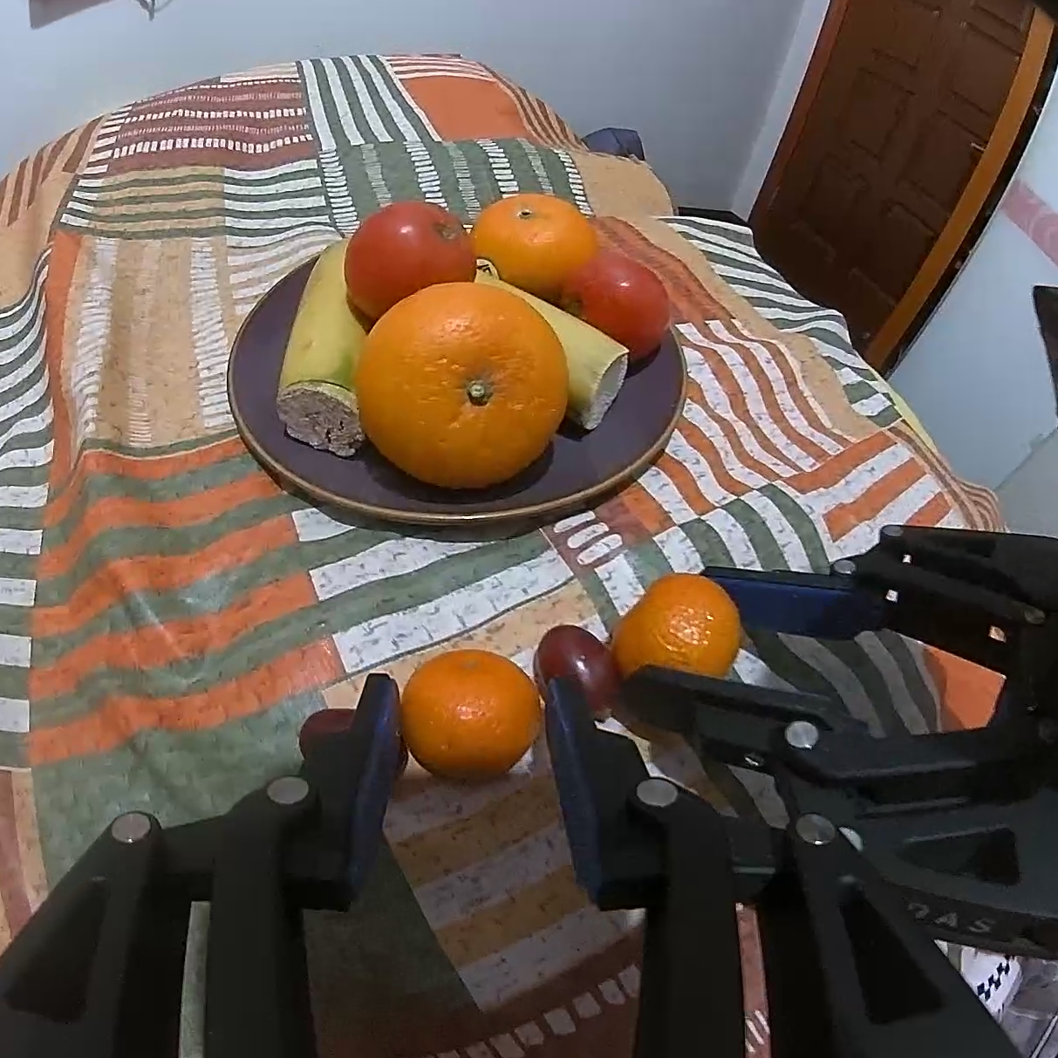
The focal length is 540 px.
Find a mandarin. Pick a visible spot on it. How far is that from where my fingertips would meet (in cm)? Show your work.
Where the fingertips would meet: pixel (476, 694), depth ~ 13.1 cm
Mandarin: pixel (471, 713), depth ~ 11.5 cm
Ahead = object depth - fingertip depth = 11.5 - 13.1 = -1.6 cm
Right of the fingertips ~ -0.1 cm
Down from the fingertips ~ 0.0 cm
Straight-line distance = sqrt(ahead**2 + right**2 + down**2) = sqrt((-1.6)**2 + (-0.1)**2 + 0.0**2) = 1.6 cm
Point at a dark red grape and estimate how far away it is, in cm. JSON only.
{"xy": [567, 656], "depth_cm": 13.7}
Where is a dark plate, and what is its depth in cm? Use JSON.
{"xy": [615, 462], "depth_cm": 18.2}
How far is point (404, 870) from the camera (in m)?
0.11
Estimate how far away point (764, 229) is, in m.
1.59
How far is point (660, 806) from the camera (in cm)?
7.2
